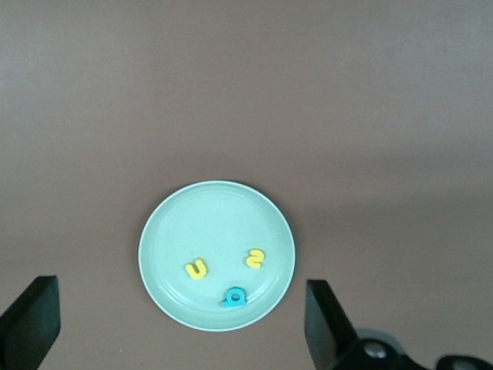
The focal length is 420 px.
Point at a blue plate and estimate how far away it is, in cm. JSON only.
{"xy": [216, 247], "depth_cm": 54.6}
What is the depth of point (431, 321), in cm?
55.5
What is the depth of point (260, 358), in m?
0.562
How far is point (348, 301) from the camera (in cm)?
55.4
